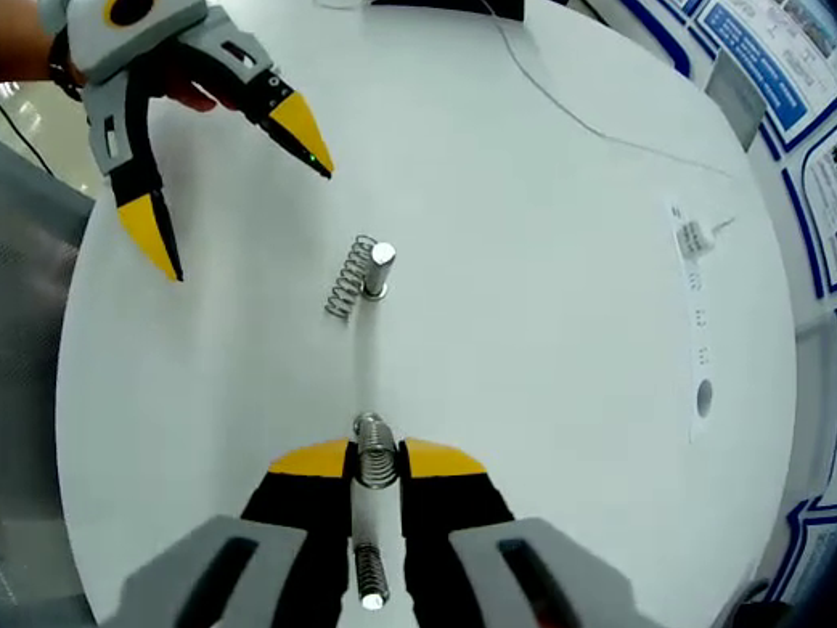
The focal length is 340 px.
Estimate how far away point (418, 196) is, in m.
0.237
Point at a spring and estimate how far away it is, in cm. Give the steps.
Pixel: (347, 286)
Opposite edges: (335, 316), (369, 238)
Span in the image = √((369 − 335)² + (316 − 238)²) = 85 px
True span ≈ 5.5 cm
Distance = focal length × true span / span in the image = 340 × 5.5 / 85 = 22.0 cm
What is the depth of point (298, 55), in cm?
27.9
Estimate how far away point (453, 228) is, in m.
0.232
